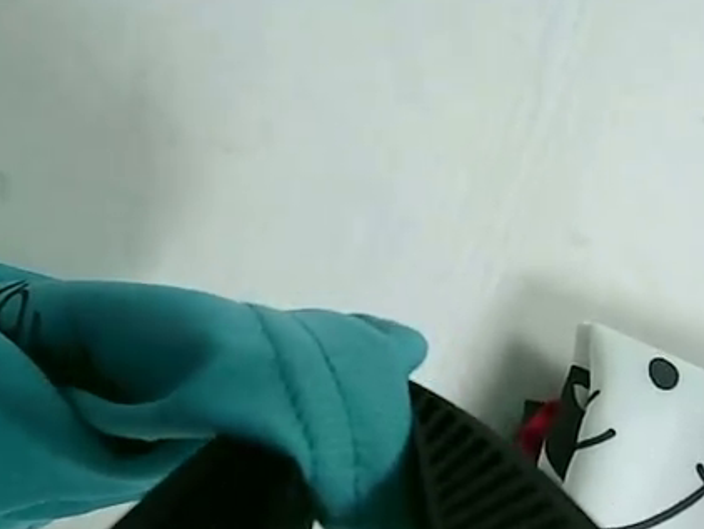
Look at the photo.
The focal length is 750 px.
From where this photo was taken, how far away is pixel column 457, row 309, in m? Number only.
0.240
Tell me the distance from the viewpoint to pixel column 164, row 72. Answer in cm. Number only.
23.1
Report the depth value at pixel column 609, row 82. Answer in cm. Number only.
25.4
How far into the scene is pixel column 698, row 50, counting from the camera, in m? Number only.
0.260
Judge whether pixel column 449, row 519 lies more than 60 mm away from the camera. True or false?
True.
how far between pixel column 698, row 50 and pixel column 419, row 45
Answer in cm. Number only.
10.1
